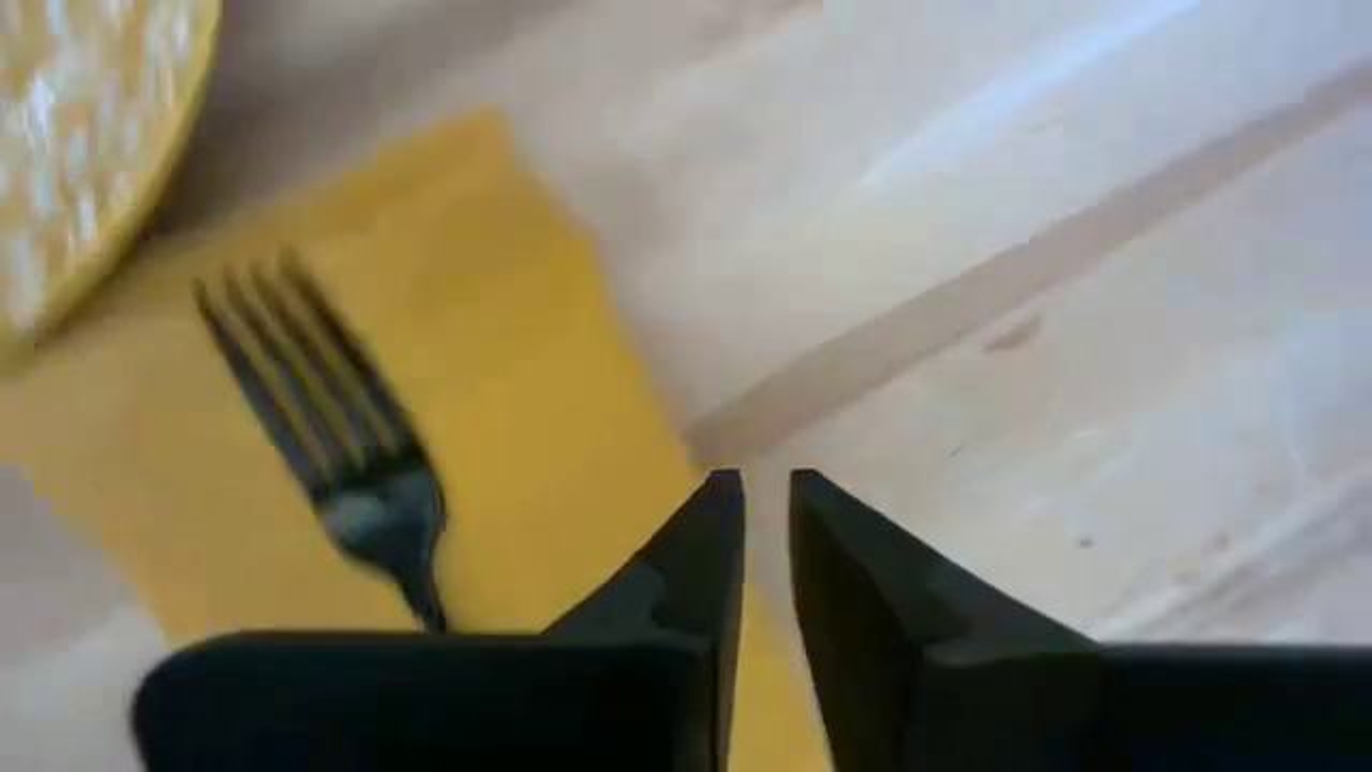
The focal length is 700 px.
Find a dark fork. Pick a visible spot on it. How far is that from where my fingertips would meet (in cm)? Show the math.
Where the fingertips would meet: pixel (756, 514), depth ≈ 11.0 cm
Dark fork: pixel (322, 408), depth ≈ 14.6 cm
Forward = object depth − fingertip depth = 14.6 − 11.0 = 3.6 cm
Right of the fingertips ≈ -8.8 cm
Down from the fingertips ≈ -1.6 cm
Total distance = √(forward² + right² + down²) = √(3.6² + (-8.8)² + (-1.6)²) = 9.6 cm
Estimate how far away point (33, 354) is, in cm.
13.8
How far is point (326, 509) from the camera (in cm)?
14.7
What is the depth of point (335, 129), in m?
0.15
